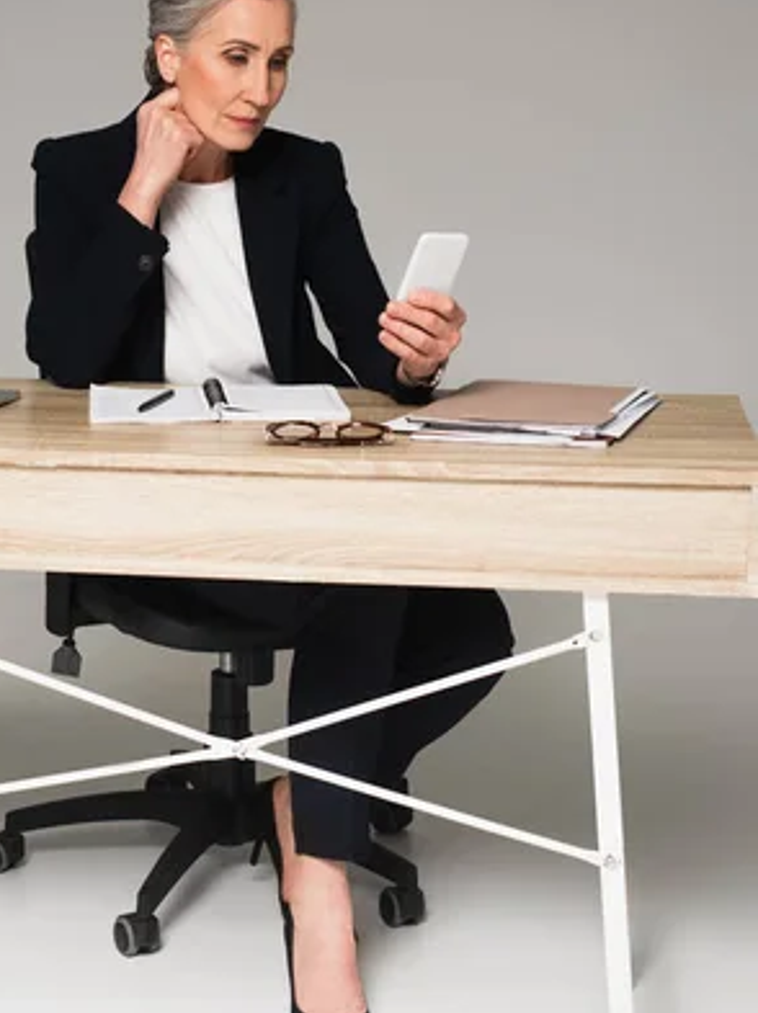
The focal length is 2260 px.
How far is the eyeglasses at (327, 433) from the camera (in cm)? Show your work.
Endpoints: (266, 433), (389, 433)
True size ≈ 14.2 cm
Size in the image = 389 - 266 = 123 px
Depth = focal length × true size / size in the image = 2260 × 14.2 / 123 = 260.9 cm
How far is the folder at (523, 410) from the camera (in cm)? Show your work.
Endpoints: (388, 427), (660, 399)
True size ≈ 32.9 cm
Size in the image = √((660 - 388)² + (427 - 399)²) = 273 px
Depth = focal length × true size / size in the image = 2260 × 32.9 / 273 = 272.4 cm
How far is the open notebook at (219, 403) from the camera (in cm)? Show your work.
Endpoints: (88, 403), (345, 403)
True size ≈ 32.3 cm
Size in the image = 345 - 88 = 257 px
Depth = focal length × true size / size in the image = 2260 × 32.3 / 257 = 284.0 cm
